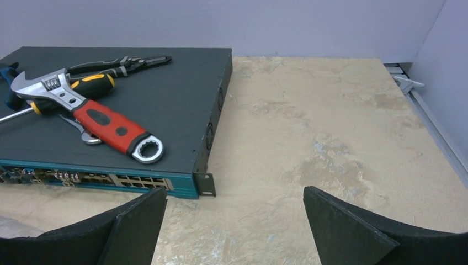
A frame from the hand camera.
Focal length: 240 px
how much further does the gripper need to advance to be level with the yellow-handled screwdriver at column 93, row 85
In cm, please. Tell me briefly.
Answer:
The yellow-handled screwdriver at column 93, row 85: 21.0 cm.
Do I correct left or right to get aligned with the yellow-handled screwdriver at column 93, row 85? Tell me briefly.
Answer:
Left, as far as I can tell.
